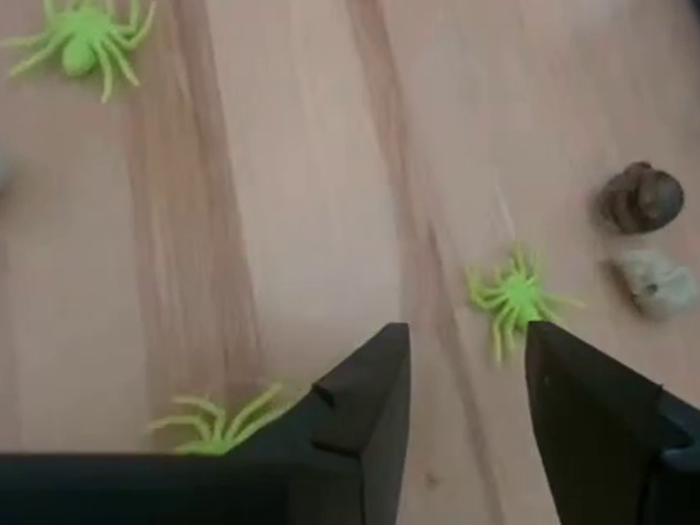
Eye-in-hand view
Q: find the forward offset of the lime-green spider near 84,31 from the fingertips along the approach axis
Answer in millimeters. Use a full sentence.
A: The fingertips would draw even with the lime-green spider near 84,31 after a forward move of 39 mm.
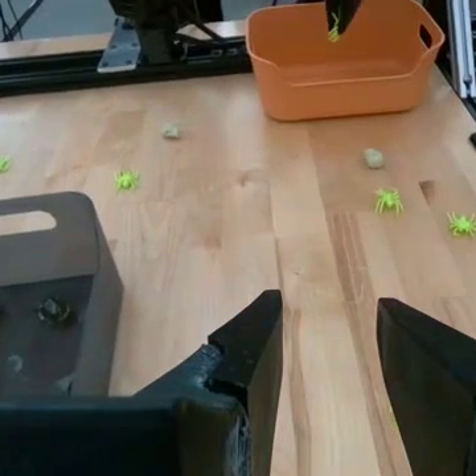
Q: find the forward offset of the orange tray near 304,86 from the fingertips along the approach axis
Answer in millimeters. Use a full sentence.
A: The fingertips would draw even with the orange tray near 304,86 after a forward move of 384 mm.
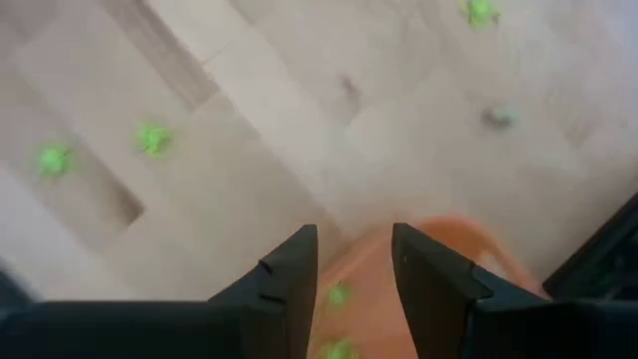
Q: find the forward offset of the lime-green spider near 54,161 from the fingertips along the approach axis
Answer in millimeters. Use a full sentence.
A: The fingertips would draw even with the lime-green spider near 54,161 after a forward move of 109 mm.
